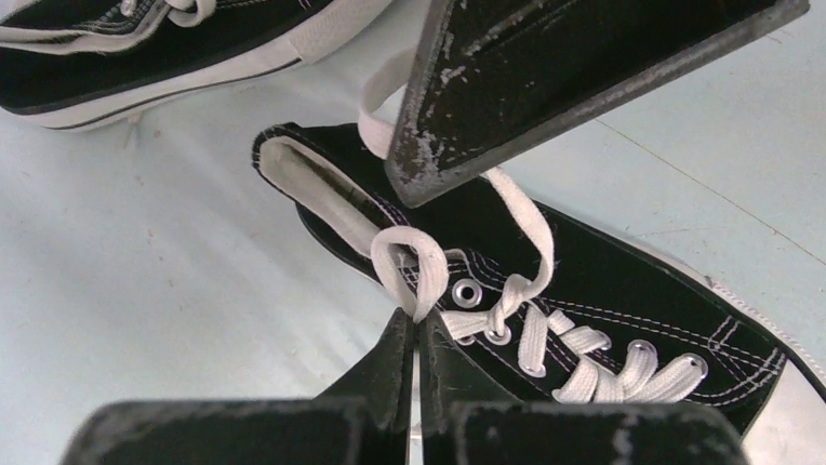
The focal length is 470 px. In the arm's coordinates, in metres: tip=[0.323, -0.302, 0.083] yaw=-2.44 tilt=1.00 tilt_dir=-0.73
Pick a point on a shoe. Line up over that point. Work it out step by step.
Shoe: at (80, 62)
Spot straight below the gripper: (454, 312)
Offset right in the picture ≈ -0.183 m
Offset up in the picture ≈ 0.126 m
Picture right, in the arm's axes = (cos(yaw), sin(yaw)) = (cos(-2.44), sin(-2.44)) = (-0.764, -0.645)
Picture up, in the arm's axes = (-sin(yaw), cos(yaw)) = (0.645, -0.764)
Move = offset right × picture right + offset up × picture up = -0.183 × (-0.764, -0.645) + 0.126 × (0.645, -0.764) = (0.221, 0.022) m
Goal = tip + move = (0.323, -0.302) + (0.221, 0.022) = (0.544, -0.280) m
Distance to move = √(0.221² + 0.022²) = 0.222 m
Lined up before moving (within 0.02 m)? 0.222 ≥ 0.02, so no
